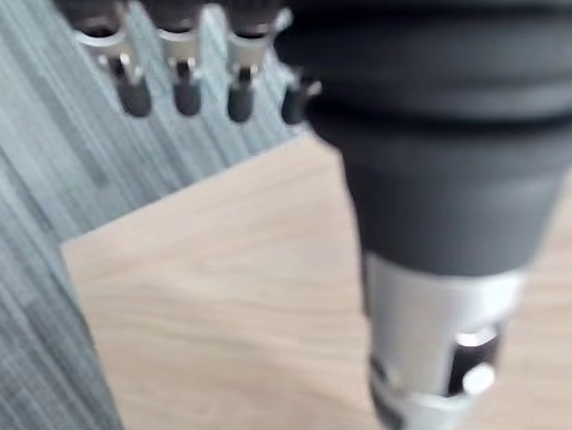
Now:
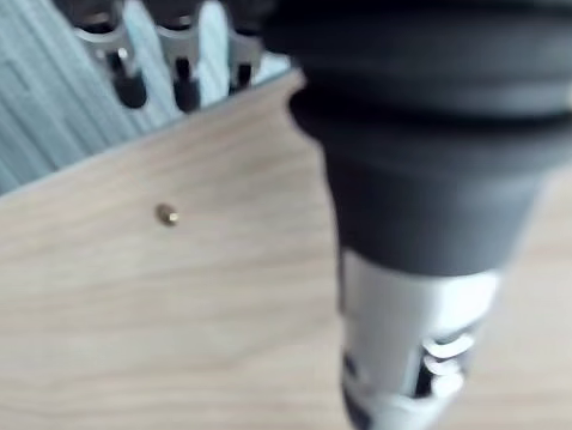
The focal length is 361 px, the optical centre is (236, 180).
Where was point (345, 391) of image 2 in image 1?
on the gripper
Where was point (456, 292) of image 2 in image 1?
on the gripper
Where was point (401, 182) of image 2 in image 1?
on the gripper
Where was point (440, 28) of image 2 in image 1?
on the gripper
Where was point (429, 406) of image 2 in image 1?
on the gripper
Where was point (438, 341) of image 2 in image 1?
on the gripper
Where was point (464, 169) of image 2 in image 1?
on the gripper
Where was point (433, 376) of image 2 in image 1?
on the gripper
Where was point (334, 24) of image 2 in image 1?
on the gripper
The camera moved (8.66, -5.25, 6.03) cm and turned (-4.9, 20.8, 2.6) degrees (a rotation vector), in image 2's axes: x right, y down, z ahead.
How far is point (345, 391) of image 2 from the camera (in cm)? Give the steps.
Match in image 1: it moves with the camera, so can't triangulate
Depth ≈ 8.0 cm
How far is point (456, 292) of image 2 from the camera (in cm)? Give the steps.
Match in image 1: it moves with the camera, so can't triangulate
Depth ≈ 5.3 cm
